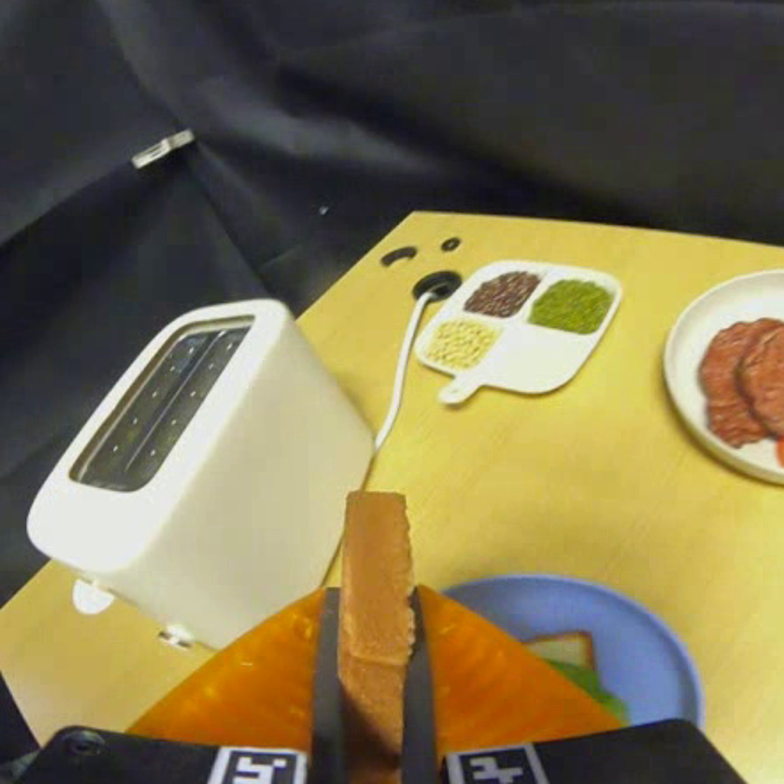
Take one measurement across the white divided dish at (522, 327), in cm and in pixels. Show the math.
Real size ≈ 16.6 cm
Opposite edges: (419, 340), (610, 318)
Apparent size = √((610 - 419)² + (340 - 318)²) = 192 px
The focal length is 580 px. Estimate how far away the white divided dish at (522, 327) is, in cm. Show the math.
Distance from the camera = focal length × real size / apparent size = 580 × 16.6 / 192 = 50.1 cm
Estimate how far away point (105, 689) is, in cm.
35.2
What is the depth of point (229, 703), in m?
0.083
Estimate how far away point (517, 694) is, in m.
0.086
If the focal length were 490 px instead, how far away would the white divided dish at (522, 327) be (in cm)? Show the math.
Distance from the camera = focal length × real size / apparent size = 490 × 16.6 / 192 = 42.4 cm
